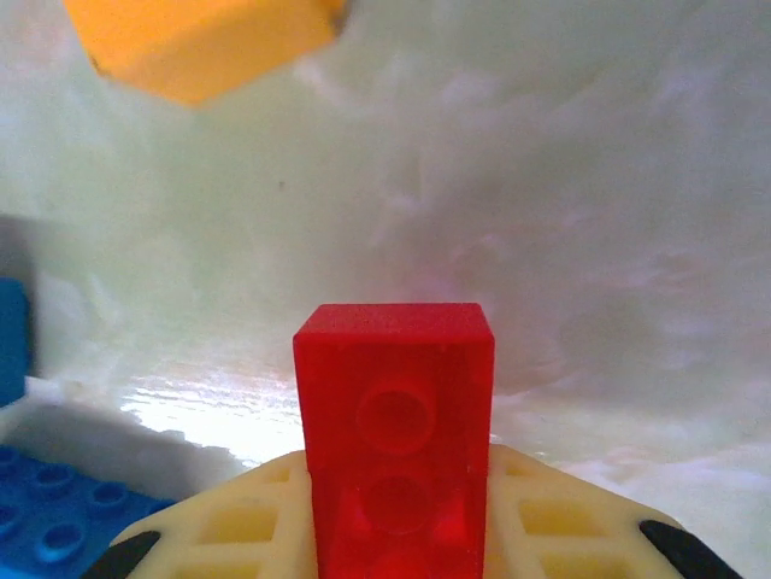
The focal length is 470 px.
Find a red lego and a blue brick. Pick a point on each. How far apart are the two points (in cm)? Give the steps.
Red lego: pixel (394, 376), depth ~ 7.4 cm
Blue brick: pixel (15, 349), depth ~ 11.9 cm
Difference across the image ~ 9.7 cm
Depth difference = 11.9 - 7.4 = 4.5 cm
Straight-line distance = sqrt(difference across the image**2 + depth difference**2) = sqrt(9.7**2 + 4.5**2) = 10.7 cm
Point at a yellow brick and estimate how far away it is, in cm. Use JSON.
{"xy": [186, 51], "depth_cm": 8.0}
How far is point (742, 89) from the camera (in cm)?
9.8
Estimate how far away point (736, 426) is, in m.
0.113
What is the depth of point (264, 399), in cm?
12.3
